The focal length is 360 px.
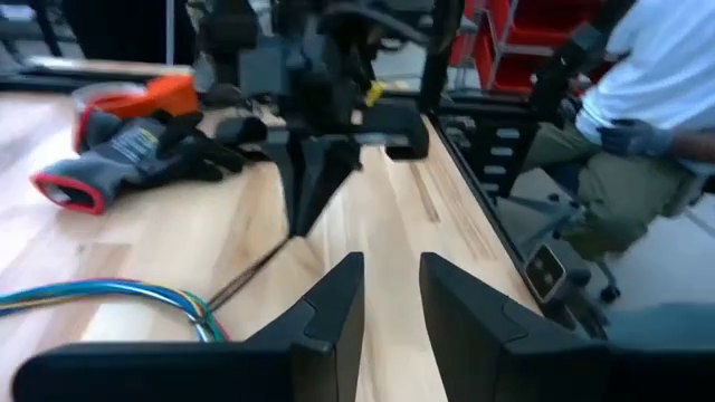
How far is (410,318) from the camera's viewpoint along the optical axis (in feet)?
1.05

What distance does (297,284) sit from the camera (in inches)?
13.36

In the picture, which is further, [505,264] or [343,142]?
[505,264]

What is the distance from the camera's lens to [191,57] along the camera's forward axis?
101.9 cm

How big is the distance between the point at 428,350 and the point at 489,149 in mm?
526

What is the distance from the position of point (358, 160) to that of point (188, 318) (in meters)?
0.20

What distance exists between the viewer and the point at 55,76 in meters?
0.62

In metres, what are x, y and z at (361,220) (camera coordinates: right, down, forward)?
(0.001, 0.018, 0.420)

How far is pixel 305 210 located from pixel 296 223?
16 mm

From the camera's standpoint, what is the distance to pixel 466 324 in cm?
7.1

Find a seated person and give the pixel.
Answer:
[637, 123]

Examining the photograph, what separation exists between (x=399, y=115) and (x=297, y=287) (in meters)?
0.18

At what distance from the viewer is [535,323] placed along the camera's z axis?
6.3 cm

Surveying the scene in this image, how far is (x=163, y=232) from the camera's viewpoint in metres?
0.37

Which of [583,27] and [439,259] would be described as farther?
[583,27]

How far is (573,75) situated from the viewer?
64.6cm

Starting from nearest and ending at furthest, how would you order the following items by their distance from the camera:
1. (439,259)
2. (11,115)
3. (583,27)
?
(439,259) < (11,115) < (583,27)

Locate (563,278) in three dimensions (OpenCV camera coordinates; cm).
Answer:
(17.6, 6.4, 31.2)
